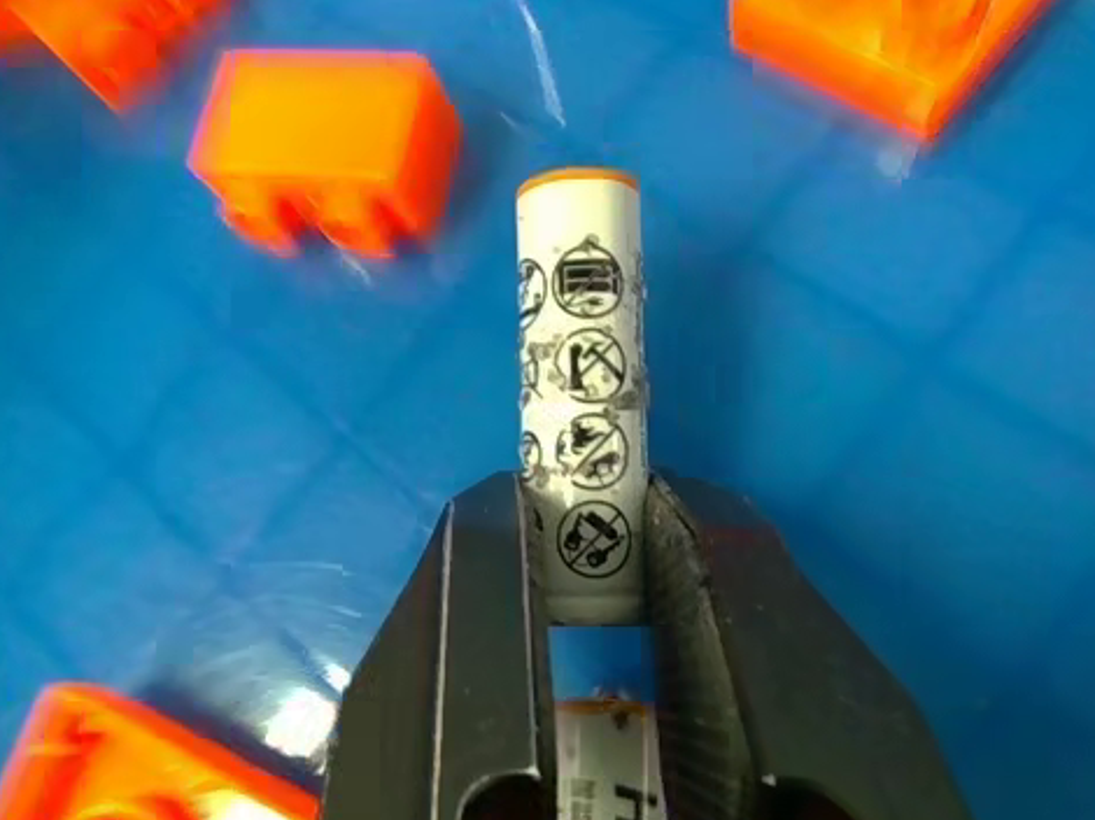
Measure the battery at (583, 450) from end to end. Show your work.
Physical size: about 4.8 cm
Edges: (580, 168), (586, 622)
Size in pixels = sqrt((586 - 580)^2 + (622 - 168)^2) = 454 px
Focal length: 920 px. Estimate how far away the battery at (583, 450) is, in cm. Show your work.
Distance from the camera = focal length * physical size / size in pixels = 920 * 4.8 / 454 = 9.7 cm
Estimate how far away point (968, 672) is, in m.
0.100
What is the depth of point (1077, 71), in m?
0.116
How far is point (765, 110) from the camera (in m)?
0.126
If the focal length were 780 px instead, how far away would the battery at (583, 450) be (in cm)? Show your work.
Distance from the camera = focal length * physical size / size in pixels = 780 * 4.8 / 454 = 8.2 cm
